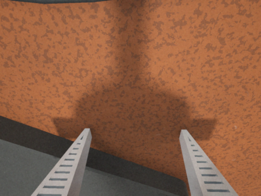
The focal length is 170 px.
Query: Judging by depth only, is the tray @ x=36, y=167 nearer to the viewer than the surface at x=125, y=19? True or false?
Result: false
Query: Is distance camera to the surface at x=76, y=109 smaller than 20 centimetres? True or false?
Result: true
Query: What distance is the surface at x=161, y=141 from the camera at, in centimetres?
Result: 13.7 centimetres
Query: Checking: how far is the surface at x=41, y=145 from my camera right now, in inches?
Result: 4.9 inches
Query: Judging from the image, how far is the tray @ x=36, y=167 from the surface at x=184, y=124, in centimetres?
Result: 14.4 centimetres
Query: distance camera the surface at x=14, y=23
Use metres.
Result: 0.084 metres
